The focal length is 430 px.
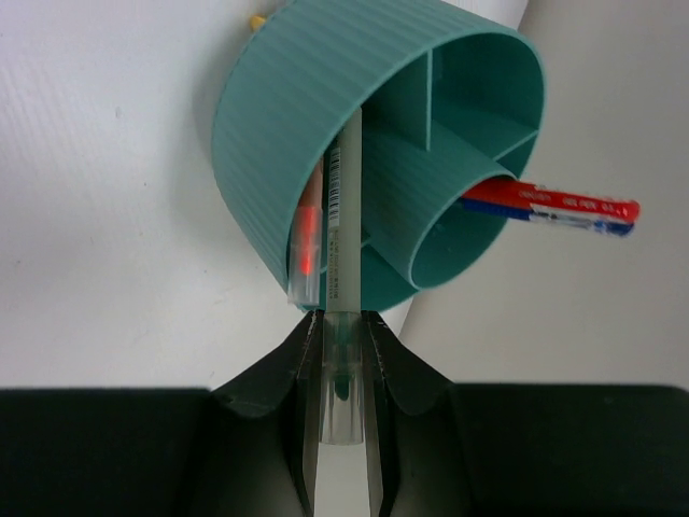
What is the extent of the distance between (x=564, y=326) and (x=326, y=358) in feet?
0.948

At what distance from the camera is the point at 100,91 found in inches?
6.74

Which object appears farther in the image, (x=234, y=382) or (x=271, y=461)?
(x=234, y=382)

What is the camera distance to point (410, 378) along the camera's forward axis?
8.3 cm

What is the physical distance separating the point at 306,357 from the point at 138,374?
0.819ft

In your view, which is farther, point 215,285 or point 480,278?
point 480,278

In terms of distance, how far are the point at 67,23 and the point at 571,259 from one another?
1.106 ft

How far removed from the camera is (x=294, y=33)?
15.7cm

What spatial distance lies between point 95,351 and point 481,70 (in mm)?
271

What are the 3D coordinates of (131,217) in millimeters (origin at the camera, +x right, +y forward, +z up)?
(-107, 216, 20)

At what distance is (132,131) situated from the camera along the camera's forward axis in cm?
18.9

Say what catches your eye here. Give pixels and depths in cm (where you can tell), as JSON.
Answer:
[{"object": "orange pen", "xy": [309, 231], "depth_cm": 16.1}, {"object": "clear cap", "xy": [342, 415]}, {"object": "teal cup", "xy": [281, 120], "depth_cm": 14.7}, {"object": "red pen", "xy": [549, 198], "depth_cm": 15.8}]

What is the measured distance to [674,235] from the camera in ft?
0.859

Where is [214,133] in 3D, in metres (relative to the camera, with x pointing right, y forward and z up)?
(-0.056, 0.187, 0.055)

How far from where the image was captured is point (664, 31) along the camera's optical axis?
238 mm

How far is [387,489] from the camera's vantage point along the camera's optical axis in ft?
0.211

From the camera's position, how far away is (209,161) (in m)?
0.222
